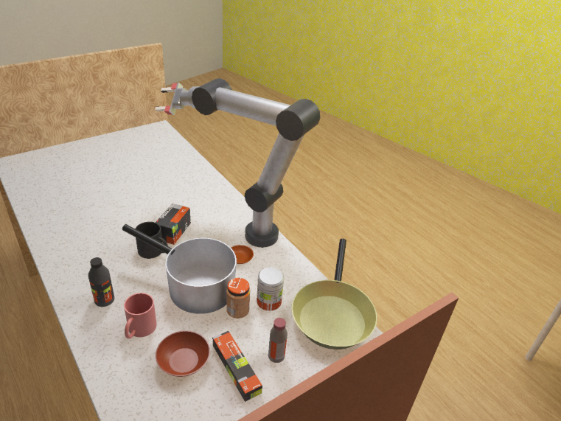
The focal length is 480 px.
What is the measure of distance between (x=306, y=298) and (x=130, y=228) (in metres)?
0.561

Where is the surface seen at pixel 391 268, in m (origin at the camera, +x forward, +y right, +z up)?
(2.524, 0.580, -0.302)

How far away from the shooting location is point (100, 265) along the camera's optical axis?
50.76 inches

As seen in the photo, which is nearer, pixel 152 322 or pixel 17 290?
pixel 152 322

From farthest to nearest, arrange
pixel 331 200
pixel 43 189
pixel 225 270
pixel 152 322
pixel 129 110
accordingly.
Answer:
pixel 331 200 → pixel 129 110 → pixel 43 189 → pixel 225 270 → pixel 152 322

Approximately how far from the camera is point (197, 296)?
131.7 cm

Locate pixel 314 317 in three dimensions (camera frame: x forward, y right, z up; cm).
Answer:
(137.8, 9.7, -30.6)

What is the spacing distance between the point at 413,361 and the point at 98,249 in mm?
1014

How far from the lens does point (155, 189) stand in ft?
5.978

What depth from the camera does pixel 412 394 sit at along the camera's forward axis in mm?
1304

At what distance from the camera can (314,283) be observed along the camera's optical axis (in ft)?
4.695

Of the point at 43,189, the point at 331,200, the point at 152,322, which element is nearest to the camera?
the point at 152,322

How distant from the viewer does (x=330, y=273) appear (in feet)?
8.066

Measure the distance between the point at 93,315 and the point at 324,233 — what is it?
1585mm

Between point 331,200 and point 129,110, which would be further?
point 331,200

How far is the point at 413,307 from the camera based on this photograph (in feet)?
7.605

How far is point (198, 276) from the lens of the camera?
1.476 m

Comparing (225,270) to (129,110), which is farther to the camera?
(129,110)

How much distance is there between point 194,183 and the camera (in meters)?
1.875

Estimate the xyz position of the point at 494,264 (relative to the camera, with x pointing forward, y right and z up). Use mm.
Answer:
(2603, 1154, -291)

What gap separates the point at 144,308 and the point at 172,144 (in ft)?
3.126

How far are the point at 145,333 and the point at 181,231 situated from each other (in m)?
0.423

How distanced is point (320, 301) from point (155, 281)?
1.644ft
